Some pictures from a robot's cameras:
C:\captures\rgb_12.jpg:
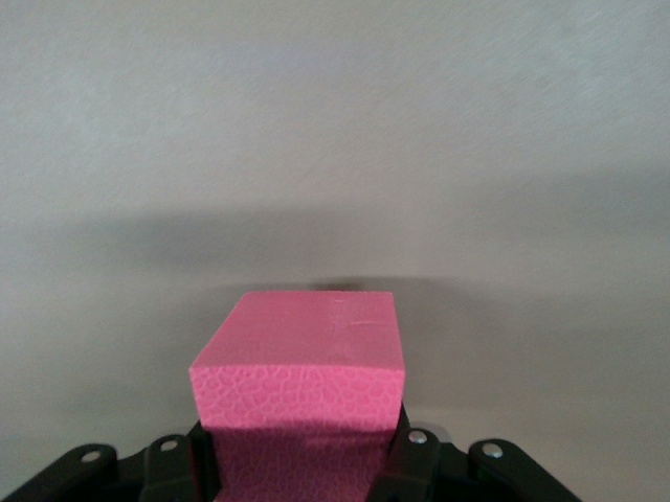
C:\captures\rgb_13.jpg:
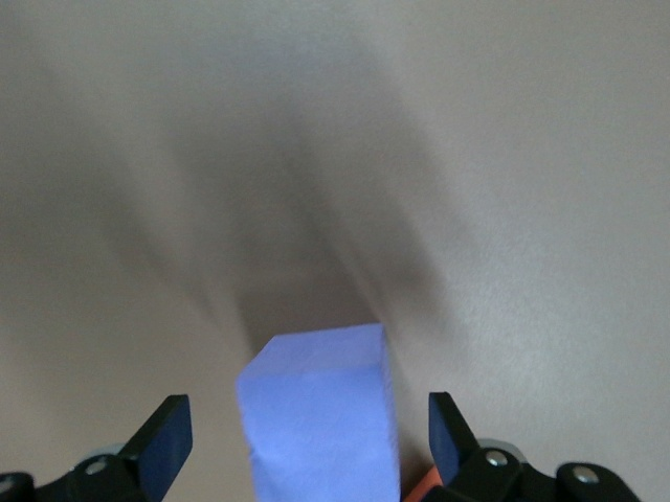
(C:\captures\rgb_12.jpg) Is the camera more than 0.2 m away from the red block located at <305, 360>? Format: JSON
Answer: {"value": false}
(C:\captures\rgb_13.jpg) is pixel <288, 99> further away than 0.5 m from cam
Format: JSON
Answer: {"value": false}
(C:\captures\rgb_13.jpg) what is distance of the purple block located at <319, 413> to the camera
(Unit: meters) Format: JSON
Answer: {"value_m": 0.153}
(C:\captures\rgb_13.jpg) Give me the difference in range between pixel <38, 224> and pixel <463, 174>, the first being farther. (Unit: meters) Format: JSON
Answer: {"value_m": 0.034}
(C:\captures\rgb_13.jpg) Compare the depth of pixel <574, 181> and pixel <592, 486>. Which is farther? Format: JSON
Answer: {"value": "pixel <574, 181>"}
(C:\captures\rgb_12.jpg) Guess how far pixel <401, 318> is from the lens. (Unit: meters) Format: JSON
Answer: {"value_m": 0.210}
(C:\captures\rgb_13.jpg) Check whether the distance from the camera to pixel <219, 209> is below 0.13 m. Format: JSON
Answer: {"value": false}
